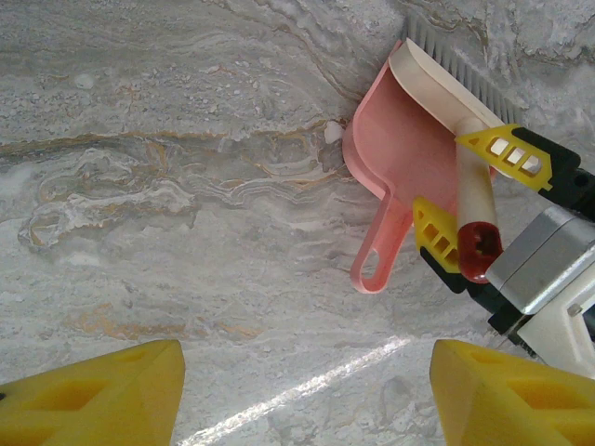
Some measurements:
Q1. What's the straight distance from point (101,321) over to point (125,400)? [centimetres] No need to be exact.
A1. 19 cm.

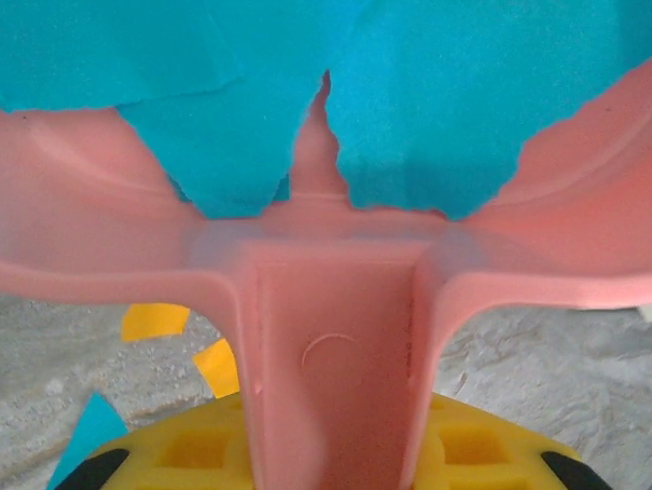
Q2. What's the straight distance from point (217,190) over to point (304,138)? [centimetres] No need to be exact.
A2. 2 cm.

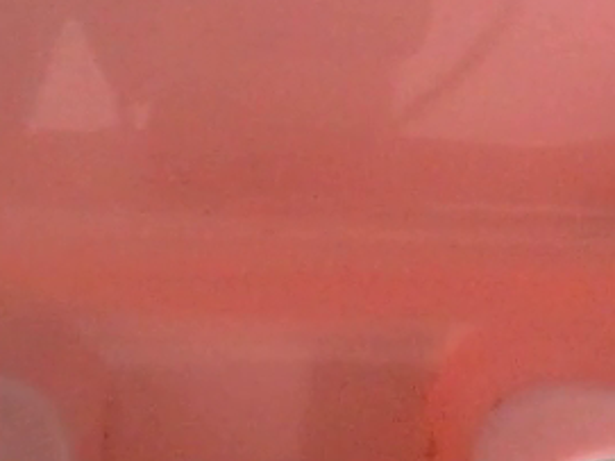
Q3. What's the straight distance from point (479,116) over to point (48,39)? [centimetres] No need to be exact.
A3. 4 cm.

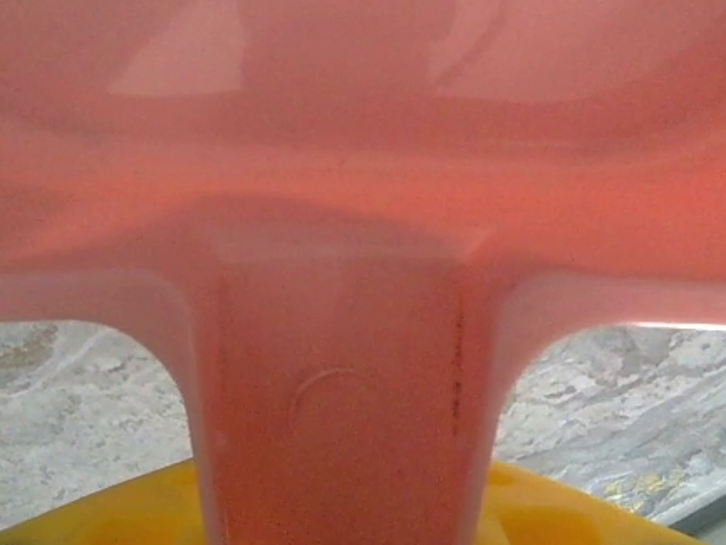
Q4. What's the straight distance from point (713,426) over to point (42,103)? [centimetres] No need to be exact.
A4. 17 cm.

